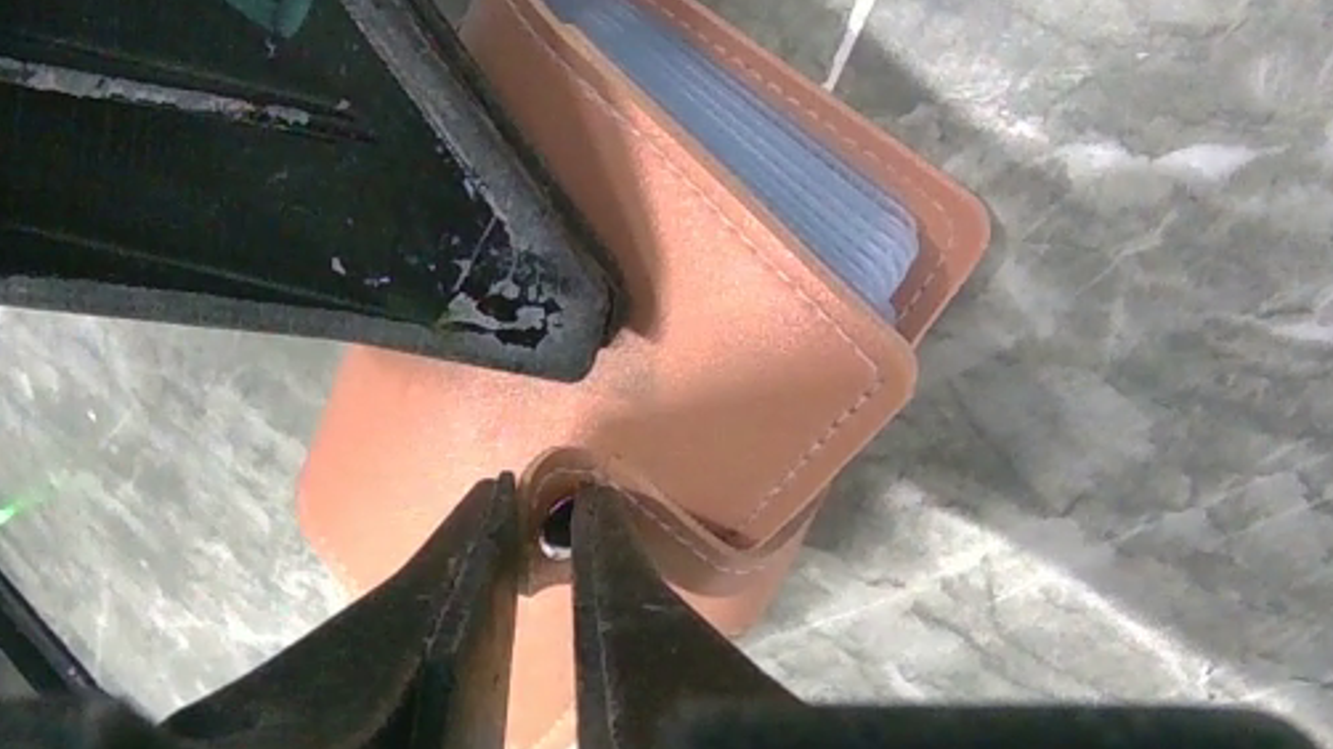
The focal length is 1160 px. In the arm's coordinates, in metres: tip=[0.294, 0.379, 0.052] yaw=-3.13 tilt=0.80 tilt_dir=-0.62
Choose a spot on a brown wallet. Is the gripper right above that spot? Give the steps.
Brown wallet: at (750, 381)
Where the gripper would land: (700, 410)
Gap right in the image ≈ 0.024 m
Gap up in the image ≈ 0.022 m
Image right, in the arm's axes = (cos(yaw), sin(yaw)) = (cos(-3.13), sin(-3.13)) = (-1.000, -0.012)
Image up, in the arm's axes = (-sin(yaw), cos(yaw)) = (0.012, -1.000)
Move = gap right × image right + gap up × image up = 0.024 × (-1.000, -0.012) + 0.022 × (0.012, -1.000) = (-0.024, -0.022) m
New position = tip + move = (0.294, 0.379) + (-0.024, -0.022) = (0.270, 0.357) m
Length of the move = √((-0.024)² + (-0.022)²) = 0.033 m
Lined up (within 0.02 m)? 0.033 ≥ 0.02, so no
